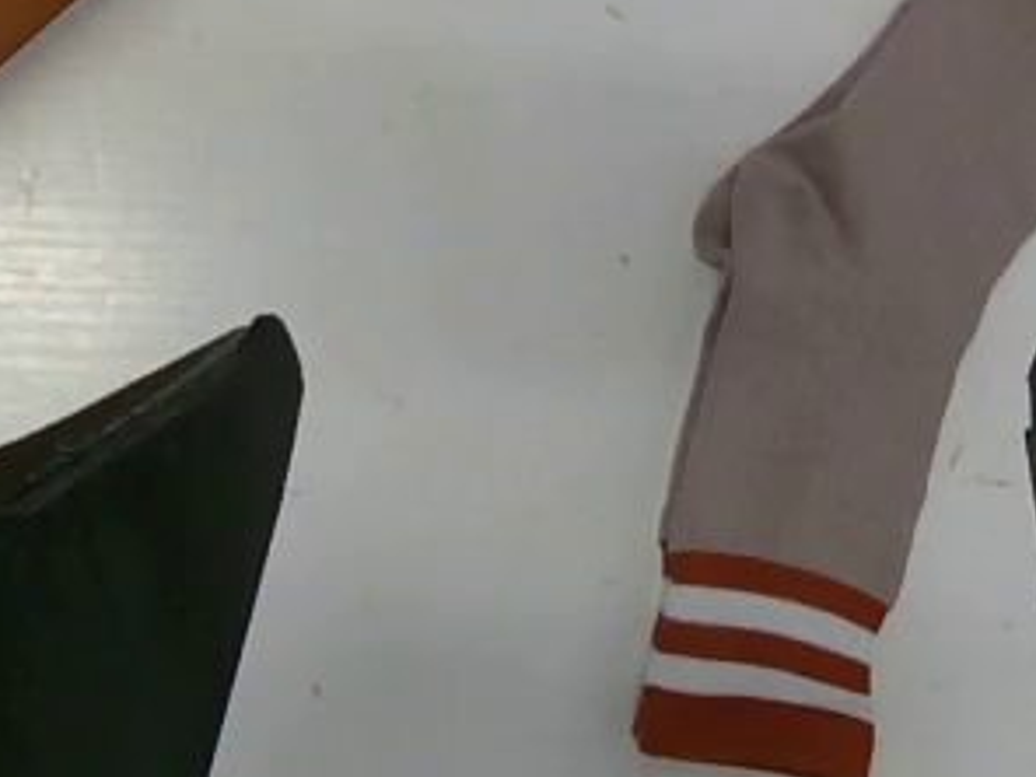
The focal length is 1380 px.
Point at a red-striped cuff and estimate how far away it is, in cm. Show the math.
Location: (761, 666)
Edge pixels: (748, 767), (781, 567)
Size in the image = √((781 − 748)² + (767 − 567)²) = 203 px
Real size ≈ 5.5 cm
Distance from the camera = focal length × real size ÷ size in the image = 1380 × 5.5 ÷ 203 = 37.4 cm
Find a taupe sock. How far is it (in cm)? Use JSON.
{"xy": [862, 236], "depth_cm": 42.0}
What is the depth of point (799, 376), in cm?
40.9
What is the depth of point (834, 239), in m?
0.42
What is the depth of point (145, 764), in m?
0.11
